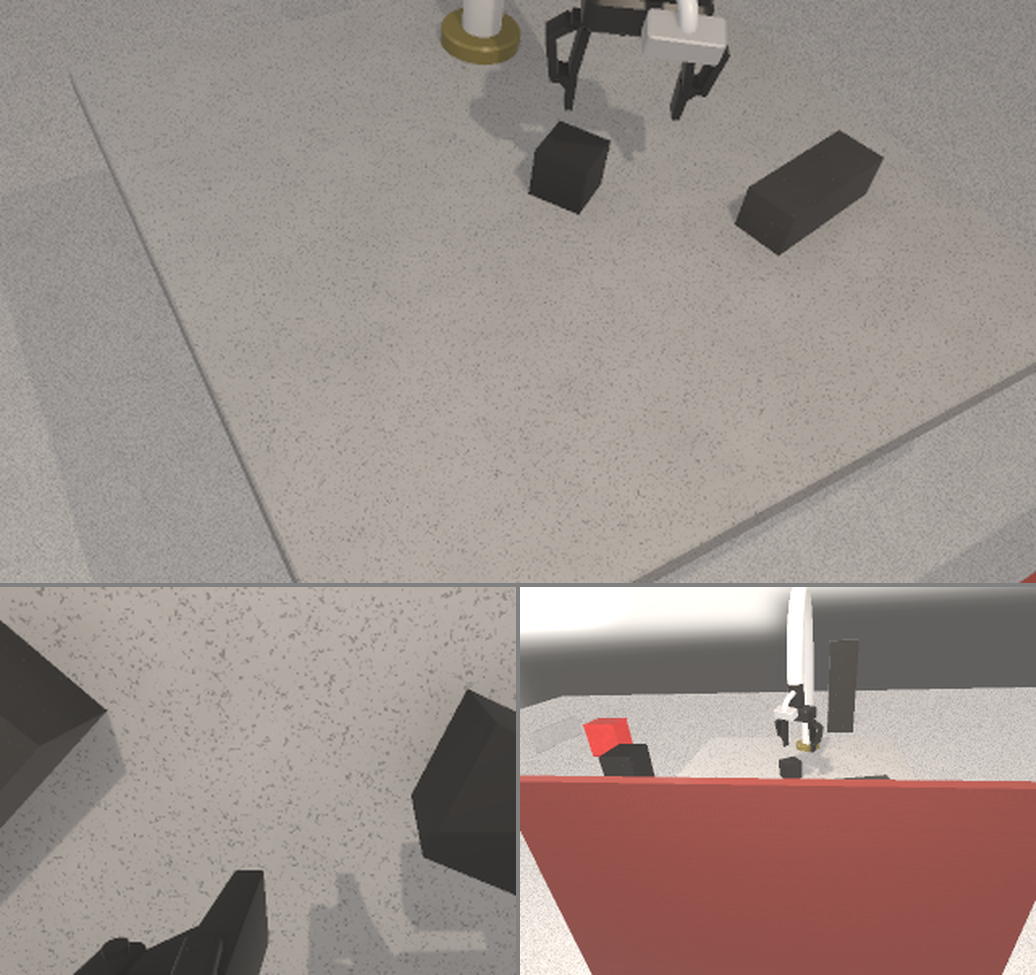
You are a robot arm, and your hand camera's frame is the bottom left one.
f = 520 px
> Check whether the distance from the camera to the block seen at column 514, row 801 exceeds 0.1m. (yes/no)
yes
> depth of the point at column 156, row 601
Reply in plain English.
Depth: 0.215m.
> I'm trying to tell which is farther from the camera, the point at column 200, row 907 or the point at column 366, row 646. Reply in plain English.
The point at column 200, row 907 sits farther back.
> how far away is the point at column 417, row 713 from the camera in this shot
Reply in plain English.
Roughly 0.210m from the viewpoint.
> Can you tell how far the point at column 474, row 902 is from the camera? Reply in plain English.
Somewhere near 0.238m.
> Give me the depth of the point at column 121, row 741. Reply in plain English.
Roughly 0.241m from the viewpoint.
